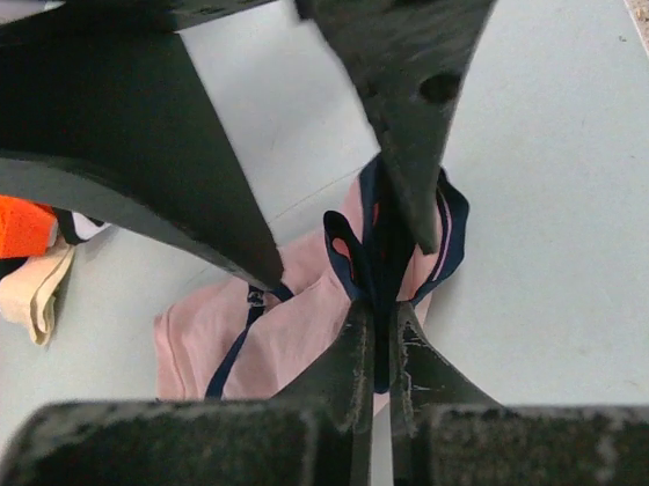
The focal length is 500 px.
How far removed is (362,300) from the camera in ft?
0.462

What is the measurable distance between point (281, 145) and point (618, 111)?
0.169 metres

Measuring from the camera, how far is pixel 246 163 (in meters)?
0.291

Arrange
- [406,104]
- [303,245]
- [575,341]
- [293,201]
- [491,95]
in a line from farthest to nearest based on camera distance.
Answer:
[293,201] → [303,245] → [491,95] → [575,341] → [406,104]

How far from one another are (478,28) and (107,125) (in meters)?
0.075

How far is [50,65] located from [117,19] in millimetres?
17

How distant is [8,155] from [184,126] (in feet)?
0.172

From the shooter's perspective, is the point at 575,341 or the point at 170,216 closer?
the point at 170,216

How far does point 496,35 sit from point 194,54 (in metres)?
0.238

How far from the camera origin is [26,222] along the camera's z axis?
43.1 cm

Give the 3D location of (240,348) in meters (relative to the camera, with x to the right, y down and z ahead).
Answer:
(-0.037, 0.048, 0.230)

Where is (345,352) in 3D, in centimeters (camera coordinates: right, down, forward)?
(0.5, 2.2, 10.1)

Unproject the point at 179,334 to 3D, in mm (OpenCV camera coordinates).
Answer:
(-76, 49, 276)

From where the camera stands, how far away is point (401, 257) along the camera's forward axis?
0.488 ft

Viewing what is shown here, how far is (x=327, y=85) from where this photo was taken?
247 mm

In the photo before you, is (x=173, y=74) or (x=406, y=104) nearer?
(x=406, y=104)

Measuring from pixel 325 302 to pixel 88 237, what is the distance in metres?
0.278

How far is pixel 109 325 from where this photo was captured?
0.404 m

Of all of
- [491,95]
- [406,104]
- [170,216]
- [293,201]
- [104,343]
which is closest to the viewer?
[406,104]

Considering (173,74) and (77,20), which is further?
(173,74)

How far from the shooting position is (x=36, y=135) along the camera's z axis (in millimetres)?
90

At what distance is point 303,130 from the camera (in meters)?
0.257

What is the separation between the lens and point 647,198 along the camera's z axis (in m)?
0.134
